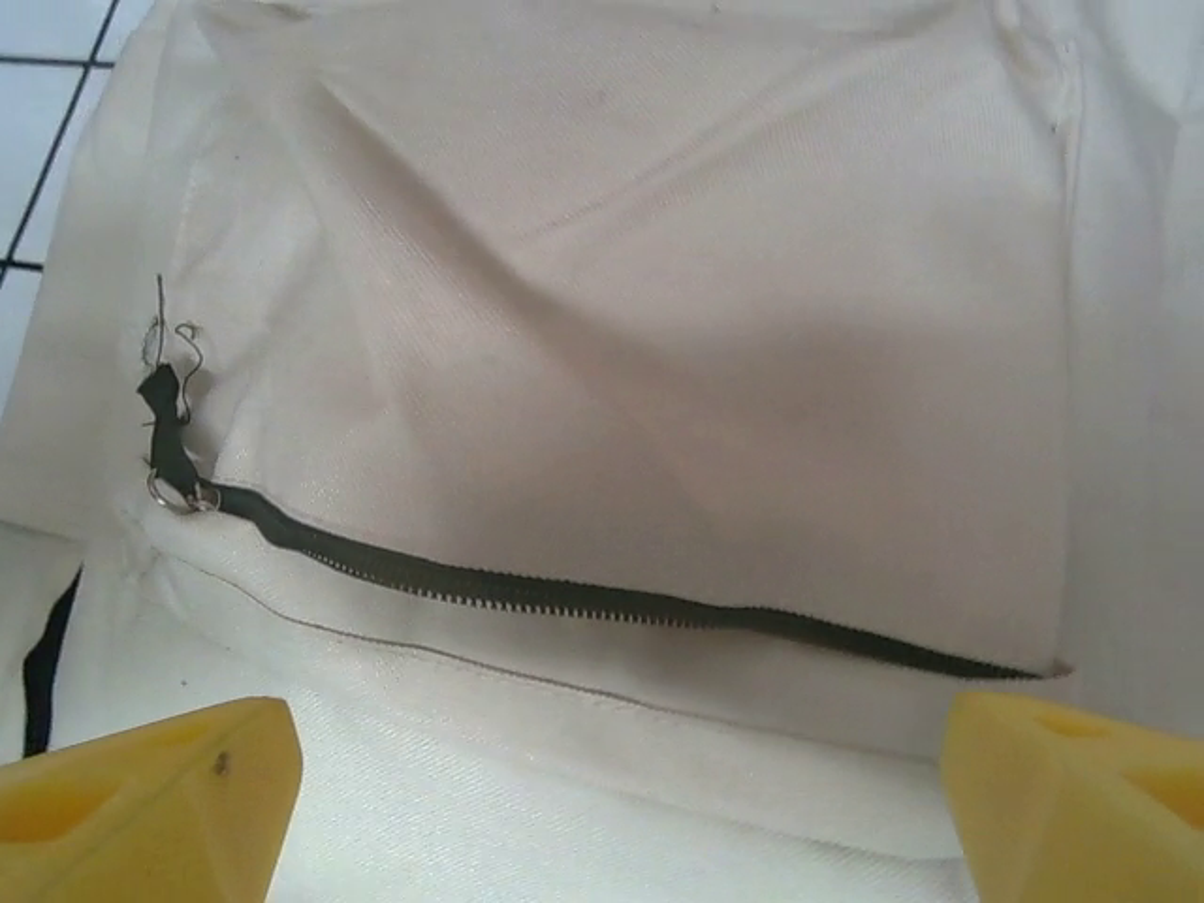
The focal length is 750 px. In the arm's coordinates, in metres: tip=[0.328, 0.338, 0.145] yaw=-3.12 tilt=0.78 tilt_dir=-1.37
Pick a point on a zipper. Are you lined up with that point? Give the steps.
Zipper: pixel (830, 634)
Going straight down, the gripper lands at: (674, 716)
Offset right in the image ≈ 0.032 m
Offset up in the image ≈ 0.015 m
Image right, in the arm's axes = (cos(yaw), sin(yaw)) = (cos(-3.12), sin(-3.12)) = (-1.000, -0.022)
Image up, in the arm's axes = (-sin(yaw), cos(yaw)) = (0.022, -1.000)
Move = offset right × image right + offset up × image up = 0.032 × (-1.000, -0.022) + 0.015 × (0.022, -1.000) = (-0.032, -0.016) m
Target = tip + move = (0.328, 0.338) + (-0.032, -0.016) = (0.296, 0.322) m
Length of the move = √((-0.032)² + (-0.016)²) = 0.036 m
Lined up (within 0.02 m)? 0.036 ≥ 0.02, so no
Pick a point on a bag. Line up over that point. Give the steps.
Bag: pixel (649, 405)
Going straight down, the gripper lands at: (674, 716)
Offset right in the image ≈ -0.001 m
Offset up in the image ≈ 0.063 m
Image right, in the arm's axes = (cos(yaw), sin(yaw)) = (cos(-3.12), sin(-3.12)) = (-1.000, -0.022)
Image up, in the arm's axes = (-sin(yaw), cos(yaw)) = (0.022, -1.000)
Move = offset right × image right + offset up × image up = -0.001 × (-1.000, -0.022) + 0.063 × (0.022, -1.000) = (0.002, -0.063) m
Target = tip + move = (0.328, 0.338) + (0.002, -0.063) = (0.330, 0.275) m
Length of the move = √(0.002² + (-0.063)²) = 0.063 m
Lined up to begin with (within 0.02 m)? 0.063 ≥ 0.02, so no
